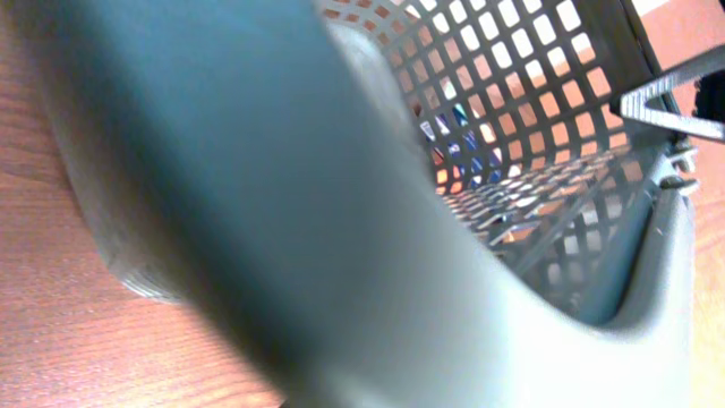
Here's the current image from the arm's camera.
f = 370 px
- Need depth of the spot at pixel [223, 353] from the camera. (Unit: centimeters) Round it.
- That's 27 centimeters.
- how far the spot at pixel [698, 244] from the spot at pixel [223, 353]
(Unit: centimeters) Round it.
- approx 85 centimeters
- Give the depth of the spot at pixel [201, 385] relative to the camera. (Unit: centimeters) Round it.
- About 26 centimeters.
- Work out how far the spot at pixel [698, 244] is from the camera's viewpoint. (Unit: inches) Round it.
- Approximately 27 inches.
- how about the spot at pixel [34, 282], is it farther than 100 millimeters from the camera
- Yes
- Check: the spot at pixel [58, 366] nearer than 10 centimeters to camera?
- No
